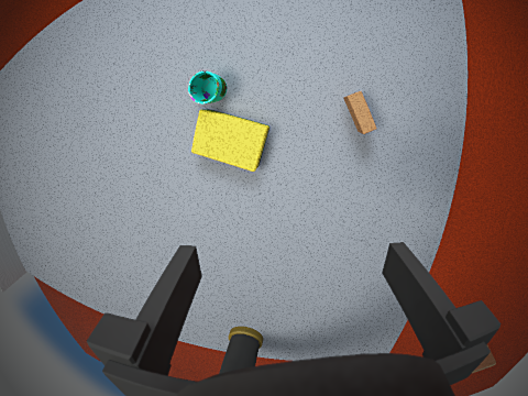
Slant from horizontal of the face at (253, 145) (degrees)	1
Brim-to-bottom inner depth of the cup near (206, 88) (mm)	38
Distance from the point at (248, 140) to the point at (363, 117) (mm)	163
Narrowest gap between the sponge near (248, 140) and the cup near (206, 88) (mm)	10
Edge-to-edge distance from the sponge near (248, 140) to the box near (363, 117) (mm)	118
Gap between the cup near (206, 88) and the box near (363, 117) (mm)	172
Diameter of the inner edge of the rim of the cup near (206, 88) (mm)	43
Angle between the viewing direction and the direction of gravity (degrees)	24
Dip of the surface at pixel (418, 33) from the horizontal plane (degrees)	0
